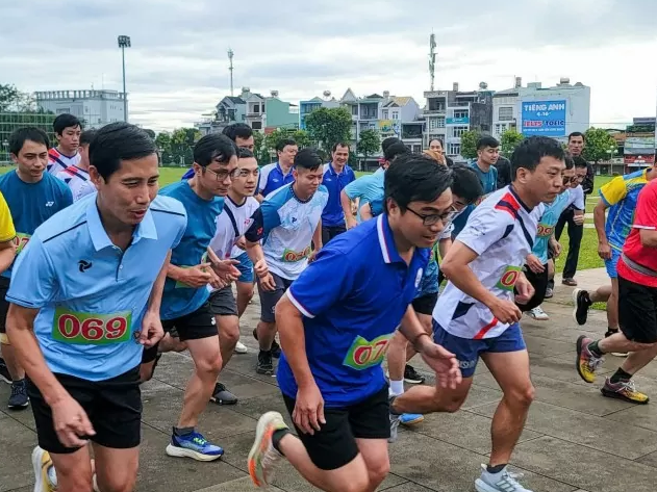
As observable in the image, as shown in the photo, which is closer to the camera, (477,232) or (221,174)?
(477,232)

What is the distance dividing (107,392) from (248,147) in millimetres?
4527

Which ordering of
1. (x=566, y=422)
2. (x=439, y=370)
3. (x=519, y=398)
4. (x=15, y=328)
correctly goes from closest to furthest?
(x=15, y=328), (x=439, y=370), (x=519, y=398), (x=566, y=422)

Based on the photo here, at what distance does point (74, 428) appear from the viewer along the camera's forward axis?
286 cm

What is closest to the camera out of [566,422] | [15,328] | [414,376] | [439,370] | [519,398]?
[15,328]

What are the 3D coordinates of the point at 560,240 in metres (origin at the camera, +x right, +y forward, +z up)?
(4.80, 17.02, 0.11)

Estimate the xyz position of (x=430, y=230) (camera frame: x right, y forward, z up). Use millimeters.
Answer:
(395, 3168, 61)

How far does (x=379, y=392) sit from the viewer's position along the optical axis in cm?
346

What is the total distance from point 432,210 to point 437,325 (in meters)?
1.50

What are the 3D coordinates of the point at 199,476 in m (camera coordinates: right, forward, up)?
(-0.74, 4.57, -1.32)

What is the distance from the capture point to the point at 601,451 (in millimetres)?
5110

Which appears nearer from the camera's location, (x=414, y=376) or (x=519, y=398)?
(x=519, y=398)

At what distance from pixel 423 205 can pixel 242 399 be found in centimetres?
349

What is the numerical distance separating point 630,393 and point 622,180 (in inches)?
114

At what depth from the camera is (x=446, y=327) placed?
4416 mm

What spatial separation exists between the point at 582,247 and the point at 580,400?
1111 cm

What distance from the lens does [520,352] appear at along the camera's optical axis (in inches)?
174

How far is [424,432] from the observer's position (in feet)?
17.8

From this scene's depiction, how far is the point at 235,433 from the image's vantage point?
536 centimetres

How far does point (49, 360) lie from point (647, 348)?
176 inches

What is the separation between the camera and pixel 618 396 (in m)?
6.30

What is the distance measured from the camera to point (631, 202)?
8543 millimetres
